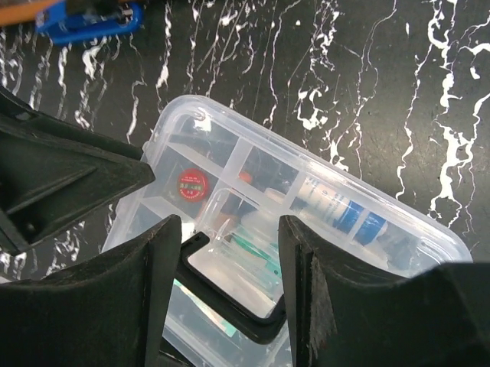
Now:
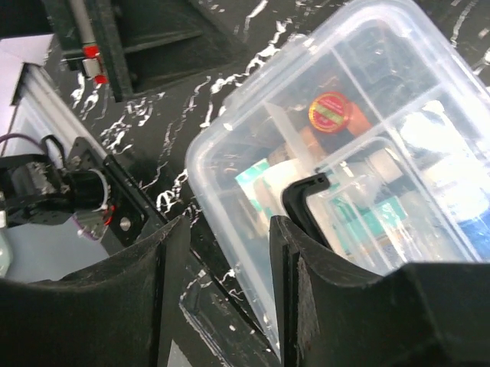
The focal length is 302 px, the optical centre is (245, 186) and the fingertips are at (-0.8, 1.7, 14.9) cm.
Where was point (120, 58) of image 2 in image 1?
[4, 220]
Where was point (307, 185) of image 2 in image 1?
[186, 247]
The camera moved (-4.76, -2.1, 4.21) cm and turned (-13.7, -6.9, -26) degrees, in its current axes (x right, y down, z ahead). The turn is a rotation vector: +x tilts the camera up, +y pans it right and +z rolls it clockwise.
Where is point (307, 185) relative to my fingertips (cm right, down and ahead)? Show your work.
Match in image 1: (186, 247)
Lens distortion: small
Without the rotation = (186, 247) rotated by (13.7, 6.9, 26) degrees = (218, 153)
Shift in x = 218 - 307 = -89 px
Pixels from centre = 218 - 245 = -27 px
Depth = (focal length * move right - pixels from centre * move ahead) / shift = (302 * (-4.76) - (-27) * 4.21) / (-89) = (-1437.52 - (-113.67)) / (-89) = -1323.85 / (-89) = 14.9 cm
Right of the camera = (x - centre x) * depth / focal length = (307 - 245) * 14.9 / 302 = 3.1 cm
Down from the camera = (y - centre y) * depth / focal length = (185 - 186) * 14.9 / 302 = 0.0 cm
Offset = (right, down, depth) - fingertips = (3.1, 0.0, 14.9) - (-0.8, 1.7, 14.9) = (3.9, -1.7, 0.0) cm
Would closing now pinch that exact spot? maybe
